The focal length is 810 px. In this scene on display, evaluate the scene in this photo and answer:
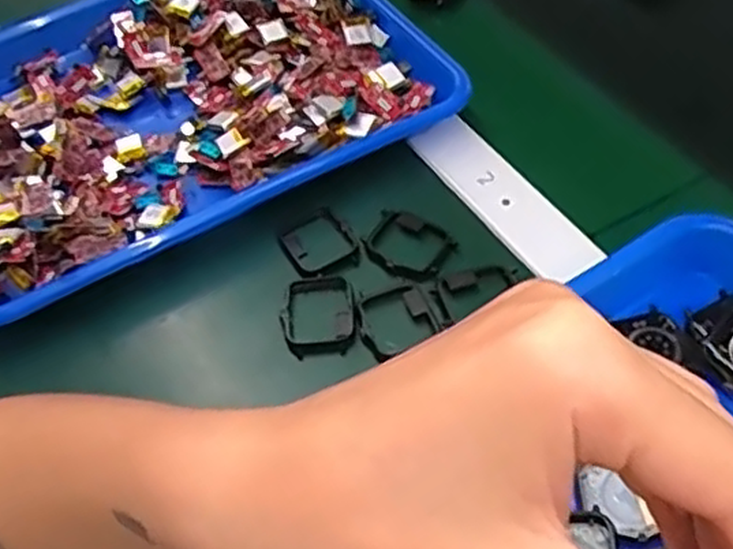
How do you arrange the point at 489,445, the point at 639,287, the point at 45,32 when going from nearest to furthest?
the point at 489,445 < the point at 639,287 < the point at 45,32

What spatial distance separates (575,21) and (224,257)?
1.058 metres

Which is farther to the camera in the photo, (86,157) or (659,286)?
(86,157)

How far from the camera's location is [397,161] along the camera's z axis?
0.497m

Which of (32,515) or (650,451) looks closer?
(650,451)

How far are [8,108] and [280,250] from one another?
222mm

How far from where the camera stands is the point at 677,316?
400 mm

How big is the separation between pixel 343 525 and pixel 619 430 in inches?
2.12

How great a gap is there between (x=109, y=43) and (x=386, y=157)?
0.233 meters

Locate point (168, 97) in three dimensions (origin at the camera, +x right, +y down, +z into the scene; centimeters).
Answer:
(-13.9, -12.4, 56.4)

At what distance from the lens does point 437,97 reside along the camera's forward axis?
1.682ft

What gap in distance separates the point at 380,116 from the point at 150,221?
0.504ft

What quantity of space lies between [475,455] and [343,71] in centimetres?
41.2

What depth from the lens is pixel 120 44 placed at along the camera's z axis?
0.575m

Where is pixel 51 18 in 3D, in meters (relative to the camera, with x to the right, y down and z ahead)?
(-0.237, -0.192, 0.600)

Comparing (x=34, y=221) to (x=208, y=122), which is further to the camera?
(x=208, y=122)

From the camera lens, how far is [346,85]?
509mm

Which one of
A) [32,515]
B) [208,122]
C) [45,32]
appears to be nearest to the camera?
[32,515]

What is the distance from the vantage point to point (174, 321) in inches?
18.97

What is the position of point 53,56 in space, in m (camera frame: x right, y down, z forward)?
(-0.231, -0.161, 0.590)

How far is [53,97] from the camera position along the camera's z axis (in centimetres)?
55.3

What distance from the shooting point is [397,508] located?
148 mm

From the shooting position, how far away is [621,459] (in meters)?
0.145
